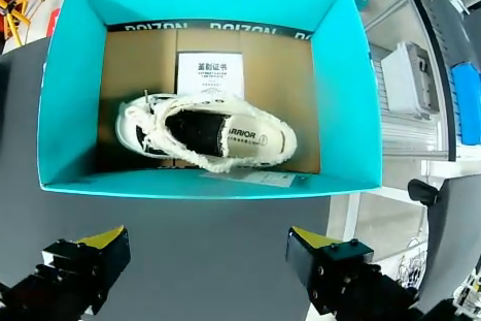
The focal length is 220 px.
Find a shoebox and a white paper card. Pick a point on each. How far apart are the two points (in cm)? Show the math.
Shoebox: pixel (118, 41), depth ≈ 33.6 cm
White paper card: pixel (201, 70), depth ≈ 34.5 cm
Gap in the image plane ≈ 16.8 cm
Depth gap = 34.5 − 33.6 = 0.9 cm
Distance = √(gap in the image plane² + depth gap²) = √(16.8² + 0.9²) = 16.8 cm
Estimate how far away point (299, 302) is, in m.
0.36
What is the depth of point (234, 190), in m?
0.19
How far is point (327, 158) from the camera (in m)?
0.32
